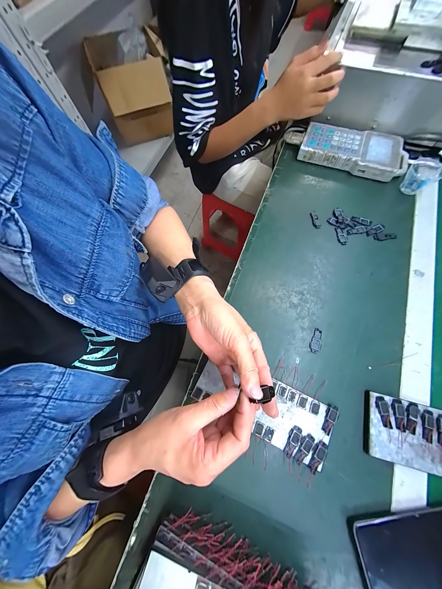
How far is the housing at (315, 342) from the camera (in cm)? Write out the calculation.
Edges: (320, 330), (312, 353)
True span ~ 4.0 cm
Span in pixels = sqrt((320 - 312)**2 + (353 - 330)**2) = 24 px
Focal length ~ 190 px
Distance from the camera = focal length * true span / span in pixels = 190 * 4.0 / 24 = 31.7 cm
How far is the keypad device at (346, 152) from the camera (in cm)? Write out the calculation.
Edges: (301, 141), (407, 162)
True span ~ 24.5 cm
Span in pixels = sqrt((407 - 301)**2 + (162 - 141)**2) = 108 px
Distance from the camera = focal length * true span / span in pixels = 190 * 24.5 / 108 = 43.1 cm
